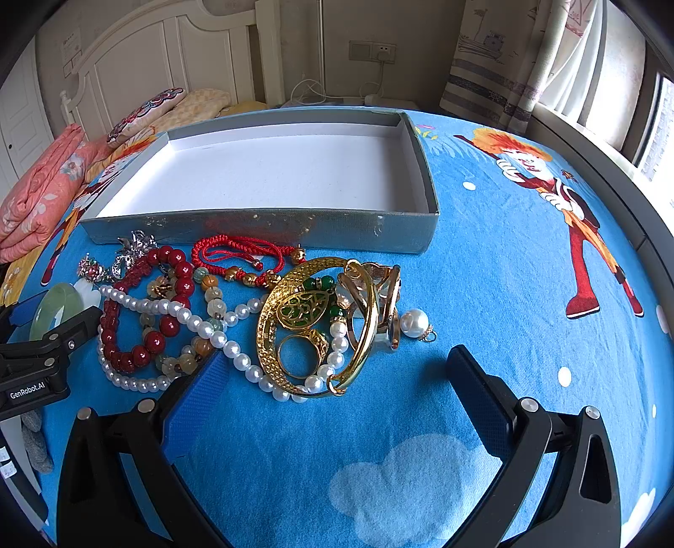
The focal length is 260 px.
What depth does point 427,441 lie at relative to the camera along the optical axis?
91 millimetres

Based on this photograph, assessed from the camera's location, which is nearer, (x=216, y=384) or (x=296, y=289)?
(x=216, y=384)

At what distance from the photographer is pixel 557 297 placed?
0.130 m

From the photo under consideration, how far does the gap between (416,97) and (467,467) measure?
1129mm

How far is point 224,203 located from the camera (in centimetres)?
17.9

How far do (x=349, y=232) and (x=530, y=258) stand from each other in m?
0.134

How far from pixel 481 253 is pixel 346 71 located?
3.258ft

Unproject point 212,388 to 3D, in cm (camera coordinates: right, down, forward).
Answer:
(-5.0, 4.4, 8.8)

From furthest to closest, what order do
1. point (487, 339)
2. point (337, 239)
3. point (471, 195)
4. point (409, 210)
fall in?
point (471, 195), point (409, 210), point (337, 239), point (487, 339)

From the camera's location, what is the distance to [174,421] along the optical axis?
58mm

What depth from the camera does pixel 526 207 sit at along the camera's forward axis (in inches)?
7.31

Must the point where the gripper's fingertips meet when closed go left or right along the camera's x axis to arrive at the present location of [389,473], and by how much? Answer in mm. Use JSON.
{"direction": "right", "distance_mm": 20}

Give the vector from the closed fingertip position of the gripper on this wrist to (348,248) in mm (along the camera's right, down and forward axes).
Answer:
(4, -54, 18)

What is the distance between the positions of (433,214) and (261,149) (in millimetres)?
193

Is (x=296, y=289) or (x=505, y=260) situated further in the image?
(x=505, y=260)

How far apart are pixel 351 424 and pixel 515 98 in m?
0.648

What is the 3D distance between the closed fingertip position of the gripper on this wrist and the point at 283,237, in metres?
0.070

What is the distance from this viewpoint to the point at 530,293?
13.3cm

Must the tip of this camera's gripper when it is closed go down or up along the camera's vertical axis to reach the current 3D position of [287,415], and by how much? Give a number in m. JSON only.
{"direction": "down", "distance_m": 0.022}

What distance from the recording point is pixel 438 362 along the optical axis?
11.2cm

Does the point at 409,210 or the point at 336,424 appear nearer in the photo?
the point at 336,424

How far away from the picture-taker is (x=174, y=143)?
0.249 metres

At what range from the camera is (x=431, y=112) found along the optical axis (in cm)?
83.3

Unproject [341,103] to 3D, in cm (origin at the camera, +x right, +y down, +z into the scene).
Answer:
(1.0, -60.8, 75.6)

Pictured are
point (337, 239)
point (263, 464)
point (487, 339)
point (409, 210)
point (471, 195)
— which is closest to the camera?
point (263, 464)

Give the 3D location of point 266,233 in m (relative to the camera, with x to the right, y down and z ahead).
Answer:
(-0.041, -0.025, 0.142)

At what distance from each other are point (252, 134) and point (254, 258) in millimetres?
187
